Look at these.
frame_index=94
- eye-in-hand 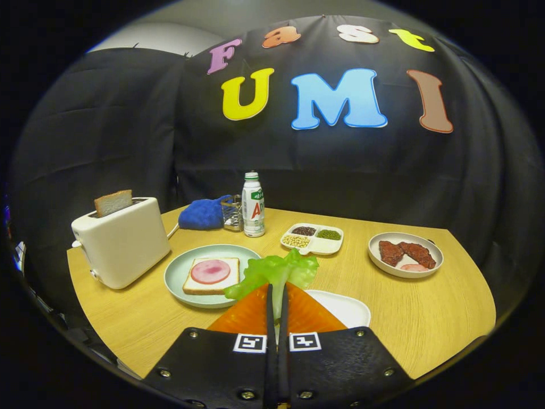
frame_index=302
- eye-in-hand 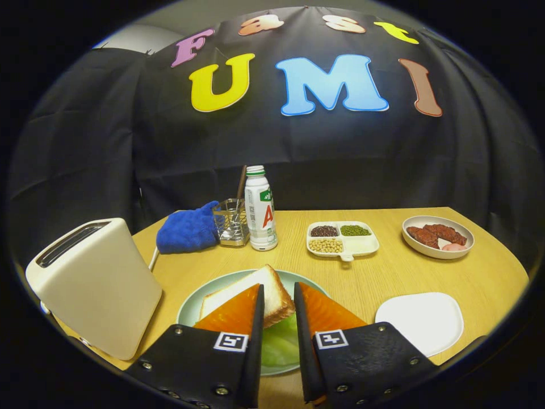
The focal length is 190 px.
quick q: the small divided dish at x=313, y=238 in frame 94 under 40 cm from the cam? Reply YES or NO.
NO
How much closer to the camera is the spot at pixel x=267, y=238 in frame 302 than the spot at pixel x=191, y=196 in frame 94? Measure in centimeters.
67.0
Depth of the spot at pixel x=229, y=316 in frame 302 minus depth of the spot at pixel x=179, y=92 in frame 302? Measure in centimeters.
-53.6
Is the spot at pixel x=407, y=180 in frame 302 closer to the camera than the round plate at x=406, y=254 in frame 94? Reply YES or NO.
NO
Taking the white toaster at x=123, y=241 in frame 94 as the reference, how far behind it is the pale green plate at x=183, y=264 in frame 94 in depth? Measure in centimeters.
8.5
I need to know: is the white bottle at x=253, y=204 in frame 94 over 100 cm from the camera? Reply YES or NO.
NO
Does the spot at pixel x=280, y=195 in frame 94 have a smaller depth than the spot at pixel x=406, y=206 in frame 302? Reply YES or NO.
NO
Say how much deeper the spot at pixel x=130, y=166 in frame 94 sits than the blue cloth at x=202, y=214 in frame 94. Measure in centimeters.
24.1
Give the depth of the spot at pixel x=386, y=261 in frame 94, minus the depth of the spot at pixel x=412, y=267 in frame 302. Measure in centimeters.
7.5
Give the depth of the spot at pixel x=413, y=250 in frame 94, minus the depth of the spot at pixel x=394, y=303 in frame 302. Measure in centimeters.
16.0
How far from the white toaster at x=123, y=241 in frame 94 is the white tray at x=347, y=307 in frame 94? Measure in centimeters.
43.7
